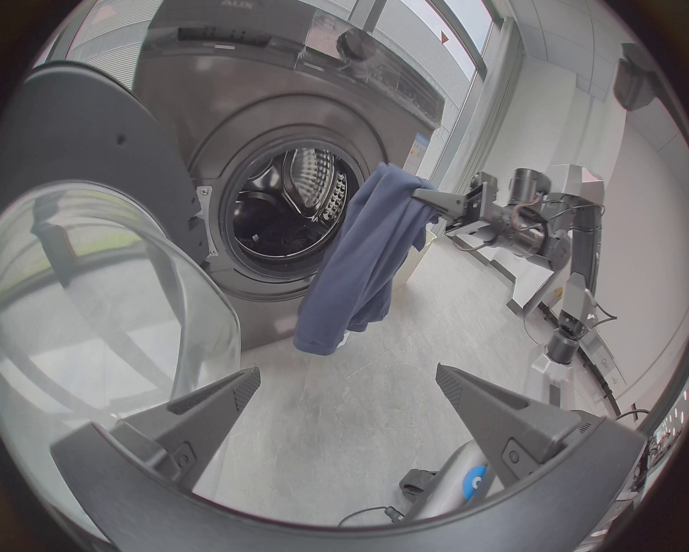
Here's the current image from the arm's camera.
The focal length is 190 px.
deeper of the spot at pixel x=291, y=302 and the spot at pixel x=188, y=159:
The spot at pixel x=291, y=302
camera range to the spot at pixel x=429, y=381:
65.8 cm
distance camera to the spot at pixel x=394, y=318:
88.6 cm
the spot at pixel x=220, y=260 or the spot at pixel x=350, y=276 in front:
The spot at pixel x=350, y=276
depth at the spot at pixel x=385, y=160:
36.4 cm
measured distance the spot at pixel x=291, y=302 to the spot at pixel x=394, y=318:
56.1 cm
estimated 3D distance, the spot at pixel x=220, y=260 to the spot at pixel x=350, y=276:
25.3 cm
